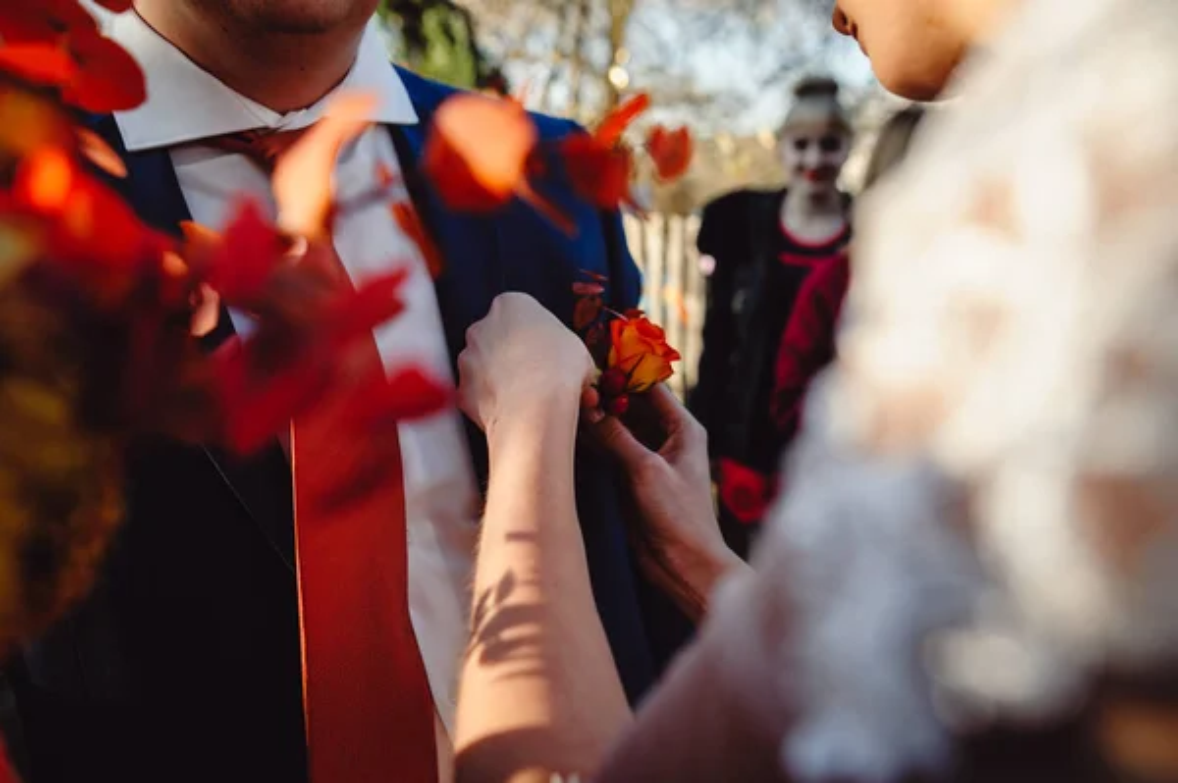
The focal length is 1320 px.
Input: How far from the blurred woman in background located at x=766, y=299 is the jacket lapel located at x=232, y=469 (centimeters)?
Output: 110.6 centimeters
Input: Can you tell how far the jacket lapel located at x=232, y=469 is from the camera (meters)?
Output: 0.793 meters
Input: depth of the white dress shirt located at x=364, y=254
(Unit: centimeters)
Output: 91.6 centimeters
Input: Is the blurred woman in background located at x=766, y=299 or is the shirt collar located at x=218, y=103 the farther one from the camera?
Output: the blurred woman in background
